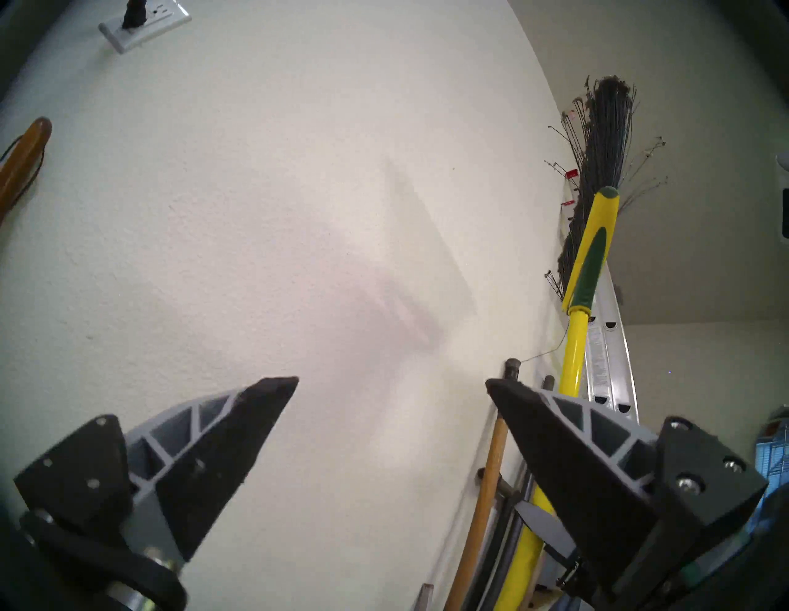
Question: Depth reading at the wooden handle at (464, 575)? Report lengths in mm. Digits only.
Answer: 524

